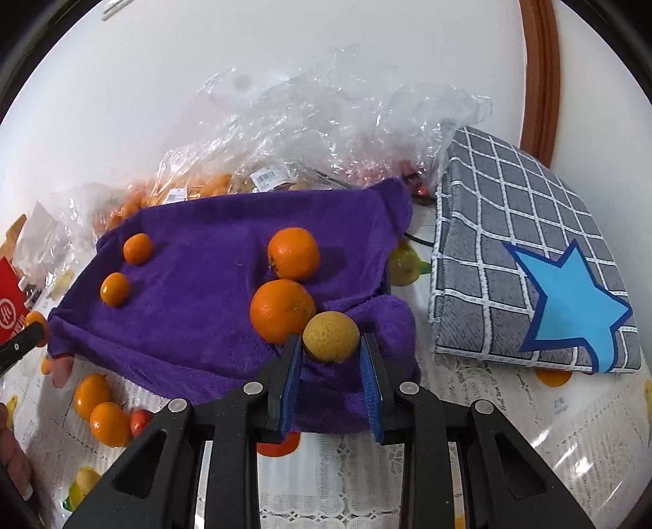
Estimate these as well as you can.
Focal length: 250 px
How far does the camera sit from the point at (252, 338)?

The camera's distance to the point at (252, 338) comes out to 160 mm.

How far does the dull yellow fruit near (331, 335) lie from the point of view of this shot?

The dull yellow fruit near (331, 335) appears at a camera distance of 110 mm.

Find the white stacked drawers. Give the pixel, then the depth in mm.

I can't tell, because I don't see any white stacked drawers.

